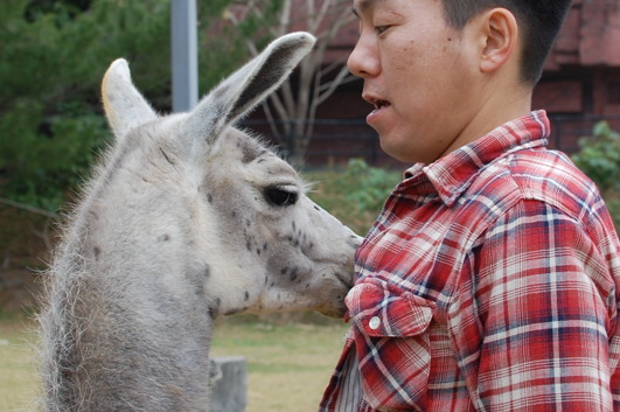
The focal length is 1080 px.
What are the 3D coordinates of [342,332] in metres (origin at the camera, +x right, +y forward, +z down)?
(0.41, 13.78, 1.59)

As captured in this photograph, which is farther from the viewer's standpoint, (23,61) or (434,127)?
(23,61)

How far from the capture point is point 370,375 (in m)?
1.55

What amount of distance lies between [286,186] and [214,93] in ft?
0.86

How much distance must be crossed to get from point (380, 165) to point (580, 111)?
5640mm

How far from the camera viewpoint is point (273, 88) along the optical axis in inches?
80.6

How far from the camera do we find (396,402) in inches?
59.5

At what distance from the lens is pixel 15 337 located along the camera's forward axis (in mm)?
13338

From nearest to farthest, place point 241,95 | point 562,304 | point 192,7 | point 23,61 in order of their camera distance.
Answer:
1. point 562,304
2. point 241,95
3. point 192,7
4. point 23,61

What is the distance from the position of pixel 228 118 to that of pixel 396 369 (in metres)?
0.74

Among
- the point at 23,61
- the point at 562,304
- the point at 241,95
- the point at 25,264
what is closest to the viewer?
the point at 562,304

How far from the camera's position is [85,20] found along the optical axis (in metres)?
13.8

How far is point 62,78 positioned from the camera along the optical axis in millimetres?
13822

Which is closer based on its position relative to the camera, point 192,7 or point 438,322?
point 438,322

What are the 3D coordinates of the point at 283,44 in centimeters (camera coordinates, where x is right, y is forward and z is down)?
(-5, 202, -30)

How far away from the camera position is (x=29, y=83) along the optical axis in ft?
45.0

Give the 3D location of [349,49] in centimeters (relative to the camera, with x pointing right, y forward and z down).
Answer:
(87, 2352, -342)

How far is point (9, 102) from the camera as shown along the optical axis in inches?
562

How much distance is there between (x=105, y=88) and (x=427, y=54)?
1124 mm

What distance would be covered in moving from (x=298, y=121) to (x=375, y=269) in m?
17.2

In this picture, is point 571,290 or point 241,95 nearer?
point 571,290

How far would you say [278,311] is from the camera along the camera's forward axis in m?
2.39

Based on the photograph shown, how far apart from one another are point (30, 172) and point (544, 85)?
14277 mm
